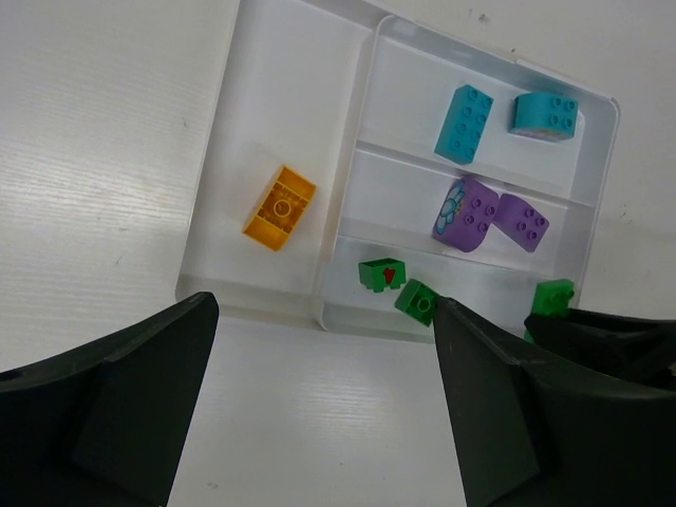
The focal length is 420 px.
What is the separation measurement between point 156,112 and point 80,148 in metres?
0.061

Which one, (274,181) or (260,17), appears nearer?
(274,181)

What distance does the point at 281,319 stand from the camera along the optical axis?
361 mm

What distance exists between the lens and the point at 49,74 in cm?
29.5

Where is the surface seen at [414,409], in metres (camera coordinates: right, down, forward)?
(0.077, 0.153, 0.417)

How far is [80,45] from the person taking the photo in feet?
0.978

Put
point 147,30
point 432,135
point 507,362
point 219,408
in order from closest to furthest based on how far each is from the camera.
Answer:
point 507,362
point 147,30
point 219,408
point 432,135

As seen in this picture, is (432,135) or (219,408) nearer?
(219,408)

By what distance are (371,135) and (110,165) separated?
0.213 metres

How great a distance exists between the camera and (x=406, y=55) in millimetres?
370

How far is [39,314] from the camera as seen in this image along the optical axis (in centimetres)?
31.0

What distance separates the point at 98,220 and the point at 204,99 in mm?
124

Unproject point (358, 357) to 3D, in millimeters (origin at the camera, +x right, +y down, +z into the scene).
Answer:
(19, 95, 392)

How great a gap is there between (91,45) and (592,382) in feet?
1.201

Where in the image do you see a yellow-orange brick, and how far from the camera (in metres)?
(280, 206), 0.321 metres

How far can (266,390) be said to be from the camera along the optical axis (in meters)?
0.369

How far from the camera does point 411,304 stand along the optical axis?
0.380 m

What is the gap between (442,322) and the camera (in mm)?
136
